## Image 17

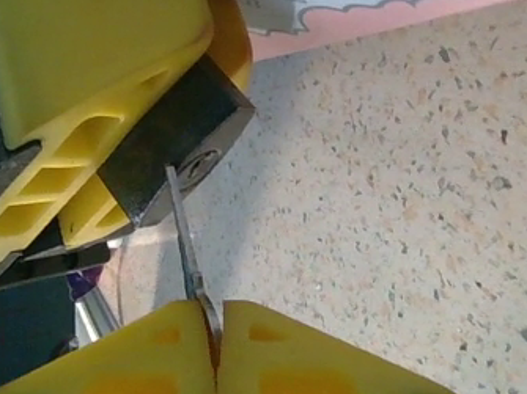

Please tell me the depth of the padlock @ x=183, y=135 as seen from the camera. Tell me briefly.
From where the picture was taken, the padlock @ x=183, y=135 is about 4.3 inches away.
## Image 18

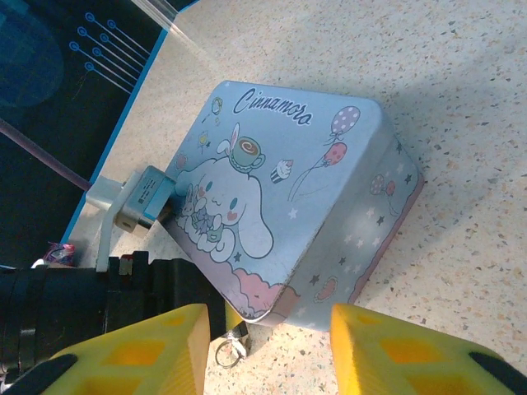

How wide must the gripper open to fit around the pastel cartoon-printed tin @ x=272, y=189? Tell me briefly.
The true width of the pastel cartoon-printed tin @ x=272, y=189 is 5.0 inches.
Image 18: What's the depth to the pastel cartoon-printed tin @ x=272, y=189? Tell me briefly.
The pastel cartoon-printed tin @ x=272, y=189 appears at a camera distance of 7.3 inches.
